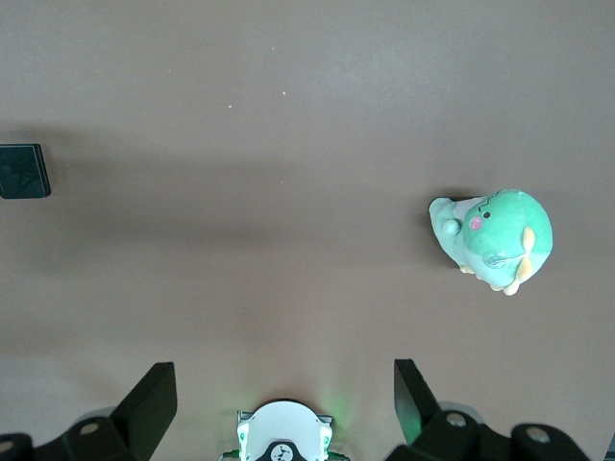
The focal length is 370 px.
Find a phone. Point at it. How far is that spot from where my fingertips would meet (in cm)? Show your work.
Where the fingertips would meet: pixel (285, 367), depth ≈ 16.4 cm
Phone: pixel (21, 172), depth ≈ 56.7 cm
Forward = object depth − fingertip depth = 56.7 − 16.4 = 40.3 cm
Right of the fingertips ≈ -43.3 cm
Down from the fingertips ≈ -15.2 cm
Straight-line distance = √(forward² + right² + down²) = √(40.3² + (-43.3)² + (-15.2)²) = 61.1 cm
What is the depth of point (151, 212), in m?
0.607
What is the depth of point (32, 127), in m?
0.562
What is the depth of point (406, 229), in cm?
61.8
